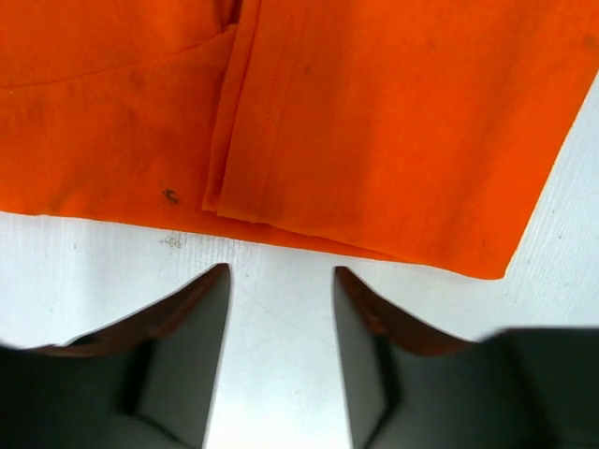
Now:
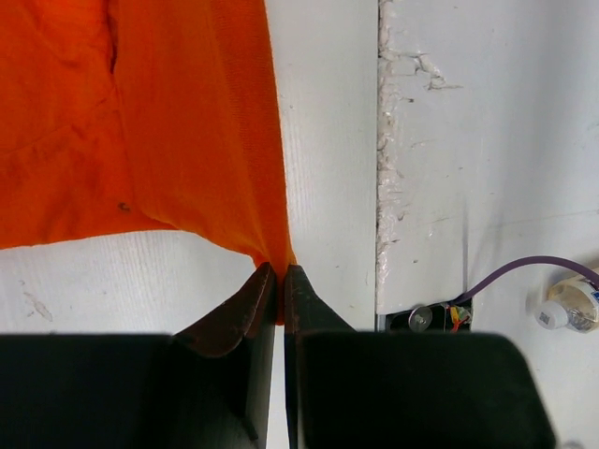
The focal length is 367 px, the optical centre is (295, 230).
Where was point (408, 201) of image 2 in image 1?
out of view
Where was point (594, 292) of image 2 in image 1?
out of view
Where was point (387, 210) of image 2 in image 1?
out of view
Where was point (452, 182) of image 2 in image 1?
out of view
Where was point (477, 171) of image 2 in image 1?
out of view
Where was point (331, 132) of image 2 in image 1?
out of view
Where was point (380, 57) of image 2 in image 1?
out of view
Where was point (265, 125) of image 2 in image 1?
moved
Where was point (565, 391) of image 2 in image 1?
on the gripper
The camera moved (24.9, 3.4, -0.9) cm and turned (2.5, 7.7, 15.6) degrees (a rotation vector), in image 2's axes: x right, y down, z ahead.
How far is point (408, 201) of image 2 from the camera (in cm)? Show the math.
In image 1: out of view, so can't triangulate
Depth ~ 35.5 cm
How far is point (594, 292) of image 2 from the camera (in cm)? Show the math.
In image 1: out of view, so can't triangulate
Depth ~ 40.6 cm
